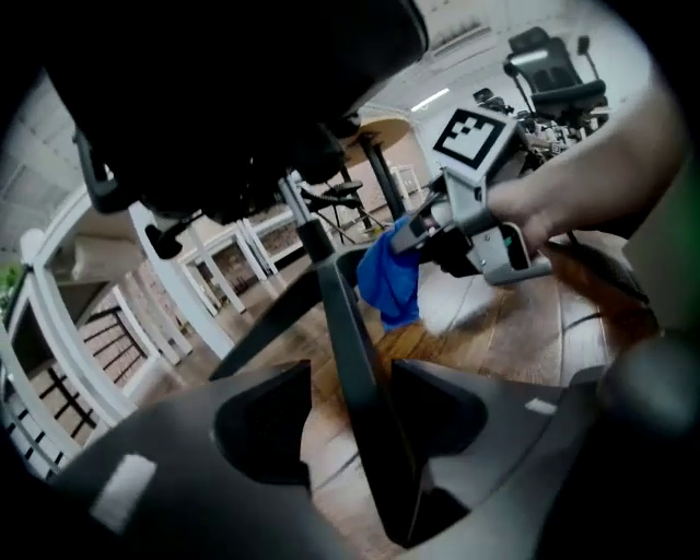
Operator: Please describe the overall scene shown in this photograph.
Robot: The photograph is a wide-angle view from low down in an indoor room with a wooden floor, looking past the dark base of a chair. A hand at the right holds a metal device bearing a black-and-white square marker, with a blue cloth at its tip. White railings or furniture frames stand at the left, and another office chair is visible at the upper right.
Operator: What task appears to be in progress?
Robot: Wiping a chair base with a cloth.
Operator: Depth ordering question: the stiff chair leg at (339, 318) in front of the spot at pixel (271, 291) relative to the camera? (Y/N)
Robot: Y.
Operator: Which sits in front relative to the camera, the spot at pixel (395, 148) or the spot at pixel (478, 314)?
Robot: The spot at pixel (478, 314).
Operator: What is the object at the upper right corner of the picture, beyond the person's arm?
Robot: It is a dark office chair.
Operator: Distance, the stiff chair leg at (339, 318) to the spot at pixel (271, 291)? I need it in millimeters.
Robot: ~1169 mm.
